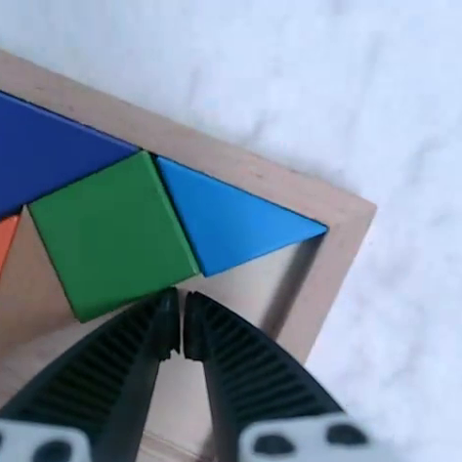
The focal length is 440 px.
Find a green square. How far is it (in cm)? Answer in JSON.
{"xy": [109, 230], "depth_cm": 11.9}
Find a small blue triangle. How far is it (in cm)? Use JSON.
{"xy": [233, 227], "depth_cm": 11.8}
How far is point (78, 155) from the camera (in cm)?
11.8
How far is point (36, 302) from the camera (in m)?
0.12
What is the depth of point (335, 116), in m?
0.12
